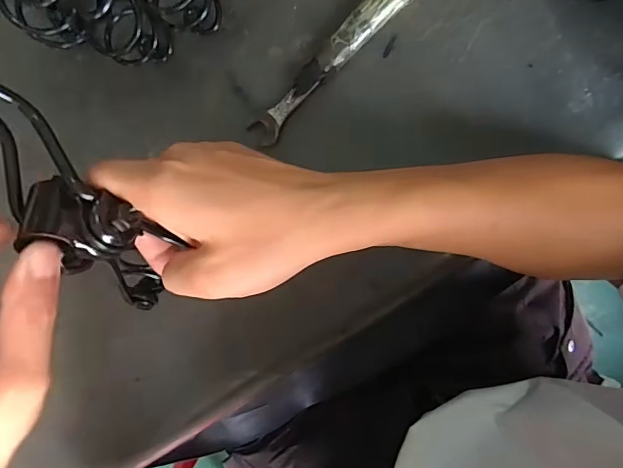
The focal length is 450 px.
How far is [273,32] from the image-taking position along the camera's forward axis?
1.132 feet

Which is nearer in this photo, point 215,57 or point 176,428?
point 215,57

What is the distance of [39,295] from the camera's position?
0.745ft

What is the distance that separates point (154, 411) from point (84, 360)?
0.231ft

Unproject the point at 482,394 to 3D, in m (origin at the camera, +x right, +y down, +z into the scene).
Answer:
(0.178, 0.167, 0.440)

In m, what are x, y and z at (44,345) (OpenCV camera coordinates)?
(-0.124, 0.053, 0.227)

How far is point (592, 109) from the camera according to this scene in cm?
31.4

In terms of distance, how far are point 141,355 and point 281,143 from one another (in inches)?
8.10

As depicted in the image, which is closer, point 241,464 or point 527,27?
point 527,27

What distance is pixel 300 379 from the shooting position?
45.4cm

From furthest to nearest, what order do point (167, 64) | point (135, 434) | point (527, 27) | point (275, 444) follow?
point (275, 444) > point (135, 434) > point (167, 64) > point (527, 27)

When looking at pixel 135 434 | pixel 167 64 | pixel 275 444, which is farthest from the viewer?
pixel 275 444

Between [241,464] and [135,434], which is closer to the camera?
[135,434]

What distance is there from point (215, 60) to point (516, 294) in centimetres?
33.5

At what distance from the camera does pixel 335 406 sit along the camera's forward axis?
1.480 ft

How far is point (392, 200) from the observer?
246 mm

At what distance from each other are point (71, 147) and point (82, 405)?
0.686 ft

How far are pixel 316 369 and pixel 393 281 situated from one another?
0.155m

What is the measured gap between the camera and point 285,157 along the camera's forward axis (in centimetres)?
35.9

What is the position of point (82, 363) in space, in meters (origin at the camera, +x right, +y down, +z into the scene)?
(-0.184, 0.107, 0.389)

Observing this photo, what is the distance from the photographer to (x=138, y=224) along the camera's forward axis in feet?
0.795

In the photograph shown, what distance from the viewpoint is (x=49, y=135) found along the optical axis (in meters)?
0.245

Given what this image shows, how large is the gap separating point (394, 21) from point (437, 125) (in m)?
0.083
